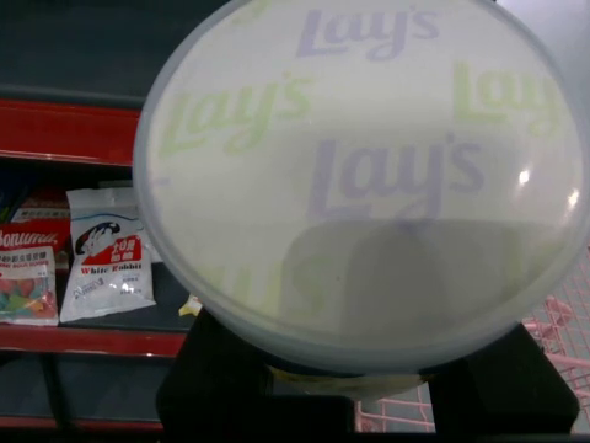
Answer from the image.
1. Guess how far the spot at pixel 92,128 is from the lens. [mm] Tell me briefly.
Approximately 284 millimeters.
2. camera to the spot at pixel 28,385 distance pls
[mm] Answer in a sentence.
The spot at pixel 28,385 sits about 932 millimeters away.
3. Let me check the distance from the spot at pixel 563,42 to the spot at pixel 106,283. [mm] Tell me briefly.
Straight line: 3137 millimeters.
